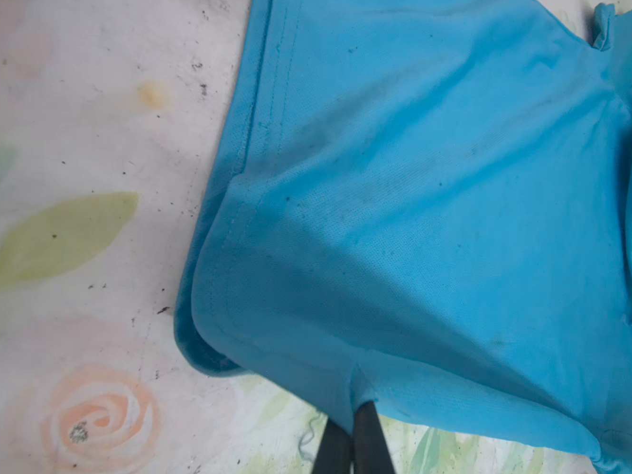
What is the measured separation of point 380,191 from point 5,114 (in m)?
0.176

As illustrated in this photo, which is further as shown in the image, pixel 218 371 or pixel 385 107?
pixel 385 107

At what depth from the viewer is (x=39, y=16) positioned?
0.146 meters

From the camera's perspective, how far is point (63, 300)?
14.7 centimetres

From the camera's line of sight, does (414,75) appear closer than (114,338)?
No

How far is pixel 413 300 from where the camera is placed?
216 millimetres

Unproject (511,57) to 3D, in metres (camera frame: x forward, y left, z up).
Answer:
(0.271, -0.179, 0.154)

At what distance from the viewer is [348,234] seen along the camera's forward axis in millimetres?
193

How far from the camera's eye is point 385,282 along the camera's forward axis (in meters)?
0.205

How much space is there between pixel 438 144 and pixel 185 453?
232mm

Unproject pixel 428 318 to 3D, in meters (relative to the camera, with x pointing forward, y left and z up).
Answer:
(0.221, -0.081, -0.054)

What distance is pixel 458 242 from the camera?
9.31 inches

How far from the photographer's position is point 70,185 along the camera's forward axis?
14.9 cm

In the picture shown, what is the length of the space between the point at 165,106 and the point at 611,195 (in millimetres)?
480

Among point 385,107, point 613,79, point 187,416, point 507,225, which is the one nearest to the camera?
point 187,416

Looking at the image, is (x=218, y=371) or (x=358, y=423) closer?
(x=358, y=423)

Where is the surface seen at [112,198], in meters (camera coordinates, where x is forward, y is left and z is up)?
(0.154, 0.089, 0.016)

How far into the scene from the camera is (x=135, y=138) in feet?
0.521

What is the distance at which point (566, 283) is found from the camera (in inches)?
11.97

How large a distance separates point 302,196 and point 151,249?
0.078 meters

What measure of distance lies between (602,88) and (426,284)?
34.8 centimetres

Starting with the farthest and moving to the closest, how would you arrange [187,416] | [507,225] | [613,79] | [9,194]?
1. [613,79]
2. [507,225]
3. [187,416]
4. [9,194]

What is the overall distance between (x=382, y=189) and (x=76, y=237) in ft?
0.515
